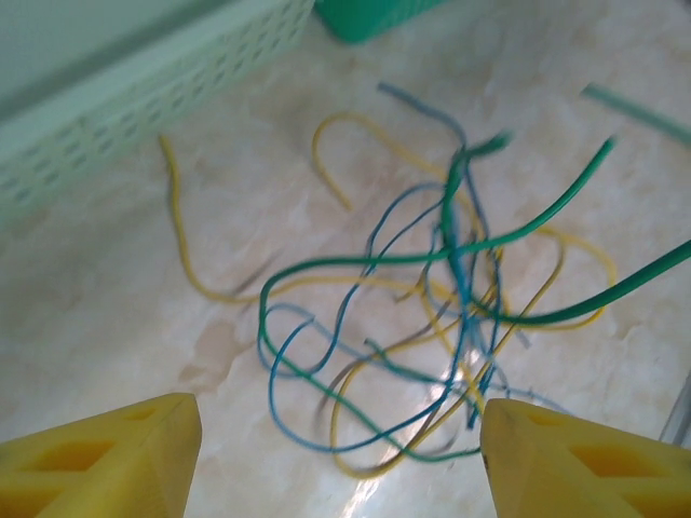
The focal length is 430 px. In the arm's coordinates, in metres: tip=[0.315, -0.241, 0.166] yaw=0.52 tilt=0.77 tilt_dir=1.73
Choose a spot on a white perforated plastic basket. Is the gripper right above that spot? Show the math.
White perforated plastic basket: at (44, 135)
Going straight down, the gripper lands at: (251, 391)
Gap right in the image: about -0.091 m
Gap up in the image: about 0.092 m
Image right, in the arm's axes = (cos(yaw), sin(yaw)) = (cos(0.52), sin(0.52)) = (0.868, 0.497)
Image up, in the arm's axes = (-sin(yaw), cos(yaw)) = (-0.497, 0.868)
Move = gap right * image right + gap up * image up = -0.091 * (0.868, 0.497) + 0.092 * (-0.497, 0.868) = (-0.125, 0.035) m
Goal = tip + move = (0.315, -0.241) + (-0.125, 0.035) = (0.190, -0.206) m
Distance to move = sqrt((-0.125)^2 + 0.035^2) = 0.130 m
Lined up (within 0.02 m)? 0.130 >= 0.02, so no
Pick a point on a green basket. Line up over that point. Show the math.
Green basket: at (356, 21)
Going straight down, the gripper lands at: (251, 391)
Gap right in the image: about 0.049 m
Gap up in the image: about 0.230 m
Image right, in the arm's axes = (cos(yaw), sin(yaw)) = (cos(0.52), sin(0.52)) = (0.868, 0.497)
Image up, in the arm's axes = (-sin(yaw), cos(yaw)) = (-0.497, 0.868)
Move = gap right * image right + gap up * image up = 0.049 * (0.868, 0.497) + 0.230 * (-0.497, 0.868) = (-0.072, 0.224) m
Goal = tip + move = (0.315, -0.241) + (-0.072, 0.224) = (0.243, -0.017) m
Distance to move = sqrt((-0.072)^2 + 0.224^2) = 0.235 m
Lined up to begin with (within 0.02 m)? 0.235 >= 0.02, so no
